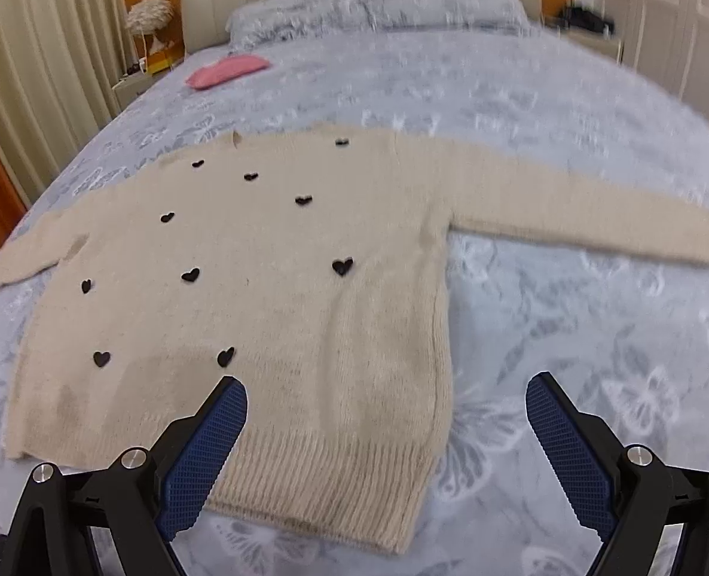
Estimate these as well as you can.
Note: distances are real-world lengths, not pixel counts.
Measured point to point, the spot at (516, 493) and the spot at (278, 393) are 7.2 in apart.
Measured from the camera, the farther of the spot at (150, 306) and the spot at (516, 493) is the spot at (150, 306).
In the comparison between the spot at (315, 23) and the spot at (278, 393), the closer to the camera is the spot at (278, 393).
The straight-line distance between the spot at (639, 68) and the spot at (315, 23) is 68.4 in.
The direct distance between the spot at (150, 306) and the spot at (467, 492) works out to 12.8 in.
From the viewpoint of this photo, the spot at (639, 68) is 52.1 in away.
